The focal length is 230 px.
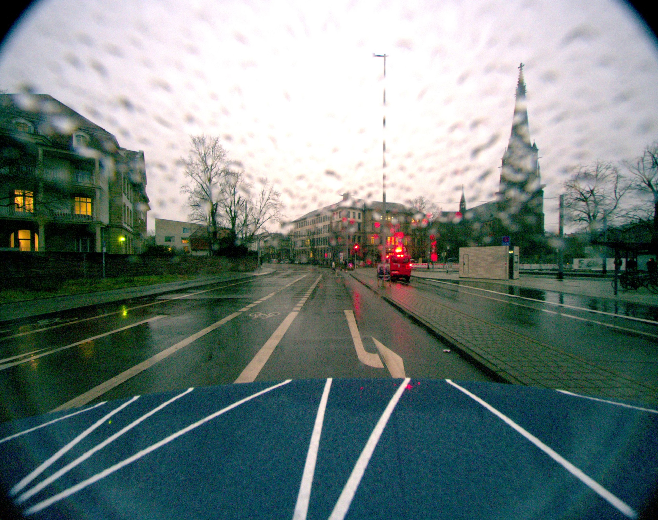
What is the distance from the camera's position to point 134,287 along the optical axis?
14141mm

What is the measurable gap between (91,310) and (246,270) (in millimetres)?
28503

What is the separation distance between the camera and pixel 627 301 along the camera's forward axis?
9734 mm

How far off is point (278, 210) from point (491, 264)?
3335 cm

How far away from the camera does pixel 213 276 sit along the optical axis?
82.3 ft

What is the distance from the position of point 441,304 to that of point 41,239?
43.2 m

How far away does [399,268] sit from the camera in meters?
17.7

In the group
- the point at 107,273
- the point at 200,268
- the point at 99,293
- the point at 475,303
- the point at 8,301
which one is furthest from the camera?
the point at 200,268

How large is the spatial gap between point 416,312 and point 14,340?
33.2 ft

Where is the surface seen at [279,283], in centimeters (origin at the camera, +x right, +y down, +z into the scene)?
(-390, 160, 1786)

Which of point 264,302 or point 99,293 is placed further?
point 99,293

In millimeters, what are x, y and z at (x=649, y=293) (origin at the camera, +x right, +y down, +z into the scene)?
(15397, 1469, 11139)

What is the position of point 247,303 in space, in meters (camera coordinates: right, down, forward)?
(-3.49, 1.71, 9.74)

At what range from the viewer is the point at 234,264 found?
110ft

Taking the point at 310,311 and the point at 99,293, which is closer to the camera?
the point at 310,311

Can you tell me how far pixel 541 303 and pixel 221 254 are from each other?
109 ft

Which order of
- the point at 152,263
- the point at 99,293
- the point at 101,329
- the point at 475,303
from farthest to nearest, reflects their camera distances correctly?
the point at 152,263
the point at 475,303
the point at 99,293
the point at 101,329

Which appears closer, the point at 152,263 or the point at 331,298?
the point at 331,298

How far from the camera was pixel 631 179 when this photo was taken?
138 feet

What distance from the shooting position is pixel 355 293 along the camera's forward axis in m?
11.7

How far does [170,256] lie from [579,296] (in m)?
32.8

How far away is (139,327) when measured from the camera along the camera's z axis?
20.7 feet

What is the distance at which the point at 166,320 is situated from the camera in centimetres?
713
